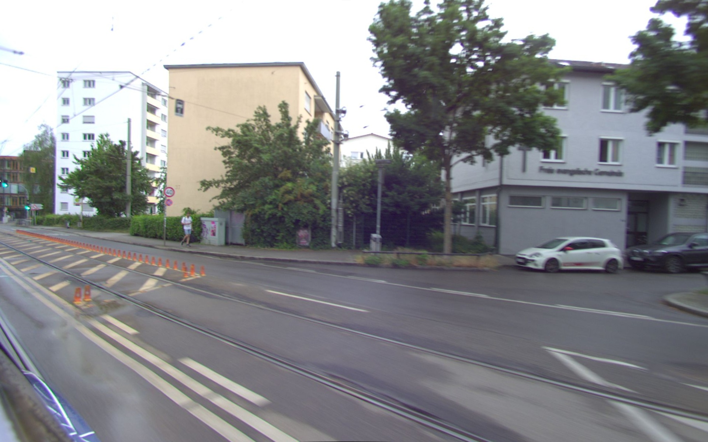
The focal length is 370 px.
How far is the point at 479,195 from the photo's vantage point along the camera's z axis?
2254cm

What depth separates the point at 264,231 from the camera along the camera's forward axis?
65.3 ft

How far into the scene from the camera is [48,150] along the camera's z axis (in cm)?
6220

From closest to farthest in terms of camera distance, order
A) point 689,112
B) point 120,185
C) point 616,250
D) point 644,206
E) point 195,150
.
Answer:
point 689,112
point 616,250
point 644,206
point 195,150
point 120,185

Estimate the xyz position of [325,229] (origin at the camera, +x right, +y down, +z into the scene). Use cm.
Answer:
(-124, 50, 1980)

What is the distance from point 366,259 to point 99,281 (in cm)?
900

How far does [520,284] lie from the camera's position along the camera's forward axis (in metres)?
11.1

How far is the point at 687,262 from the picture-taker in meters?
15.0

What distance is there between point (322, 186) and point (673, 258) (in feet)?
52.8

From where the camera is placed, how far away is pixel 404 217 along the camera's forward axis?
21.0 metres

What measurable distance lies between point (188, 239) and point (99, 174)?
79.5 feet

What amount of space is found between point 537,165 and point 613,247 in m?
5.91

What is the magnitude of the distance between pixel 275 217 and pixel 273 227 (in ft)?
1.76

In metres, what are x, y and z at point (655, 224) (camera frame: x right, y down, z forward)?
(17.87, 0.26, 21.42)

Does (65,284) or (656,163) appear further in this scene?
(656,163)

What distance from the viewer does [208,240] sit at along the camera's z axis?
21716 millimetres

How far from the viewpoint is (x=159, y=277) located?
10.0 meters

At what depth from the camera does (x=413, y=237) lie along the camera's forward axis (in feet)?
69.3

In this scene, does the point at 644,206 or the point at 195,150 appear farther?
the point at 195,150

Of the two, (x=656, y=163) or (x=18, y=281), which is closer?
(x=18, y=281)

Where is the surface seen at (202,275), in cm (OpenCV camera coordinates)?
(-417, 155, 1052)

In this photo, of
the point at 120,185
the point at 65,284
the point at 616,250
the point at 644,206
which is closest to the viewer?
the point at 65,284

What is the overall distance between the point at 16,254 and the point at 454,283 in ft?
53.6
